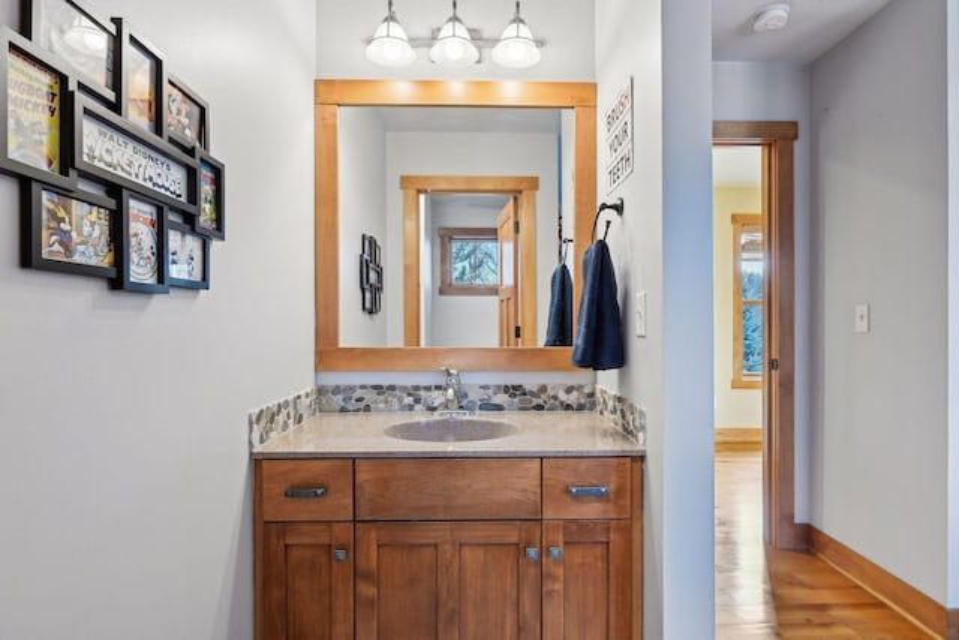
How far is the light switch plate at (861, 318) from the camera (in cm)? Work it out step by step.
Edges: (862, 303), (861, 333)
True size ≈ 12.7 cm
Apparent size = √((862 - 861)² + (333 - 303)²) = 30 px
Focal length ≈ 540 px
Distance from the camera = focal length · true size / apparent size = 540 · 12.7 / 30 = 228.6 cm
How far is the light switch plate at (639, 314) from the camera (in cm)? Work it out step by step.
Edges: (640, 291), (640, 337)
True size ≈ 13.0 cm
Apparent size = 337 - 291 = 46 px
Distance from the camera = focal length · true size / apparent size = 540 · 13.0 / 46 = 152.6 cm
